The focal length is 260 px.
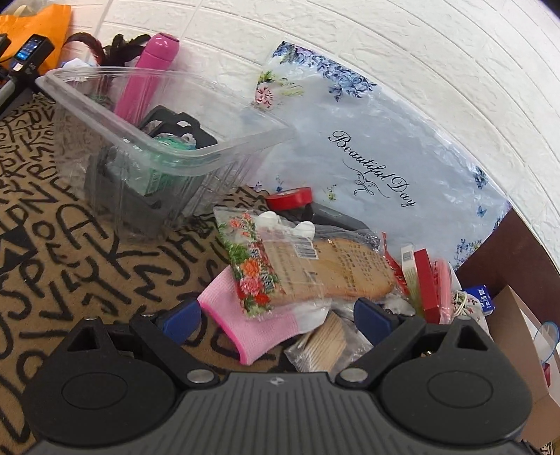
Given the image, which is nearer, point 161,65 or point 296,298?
point 296,298

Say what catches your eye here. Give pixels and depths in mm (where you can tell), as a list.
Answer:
- floral plastic bag (368, 140): 366 mm
- pink bottle (147, 74): 284 mm
- bagged insole pack (308, 266): 227 mm
- pink sock (242, 322): 189 mm
- clear plastic container (196, 154)

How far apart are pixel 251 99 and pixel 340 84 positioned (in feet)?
0.513

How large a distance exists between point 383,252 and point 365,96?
0.771 ft

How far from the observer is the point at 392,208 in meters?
0.396

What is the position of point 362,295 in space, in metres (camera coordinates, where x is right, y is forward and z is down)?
(0.087, 0.250, 0.060)

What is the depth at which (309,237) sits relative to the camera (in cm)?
25.9

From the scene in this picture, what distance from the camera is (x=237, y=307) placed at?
189mm

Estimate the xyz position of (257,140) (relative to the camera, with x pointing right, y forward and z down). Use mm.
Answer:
(-19, 244, -95)

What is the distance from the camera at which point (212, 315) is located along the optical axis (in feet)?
0.596

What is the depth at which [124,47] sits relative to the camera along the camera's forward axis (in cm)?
35.4

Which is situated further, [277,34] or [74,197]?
[277,34]

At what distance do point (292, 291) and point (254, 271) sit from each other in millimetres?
34

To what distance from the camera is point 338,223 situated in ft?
1.093

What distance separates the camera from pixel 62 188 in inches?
8.44

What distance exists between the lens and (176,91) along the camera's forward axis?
0.411 meters

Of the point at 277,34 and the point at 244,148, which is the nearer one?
the point at 244,148

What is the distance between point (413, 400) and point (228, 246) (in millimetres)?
169
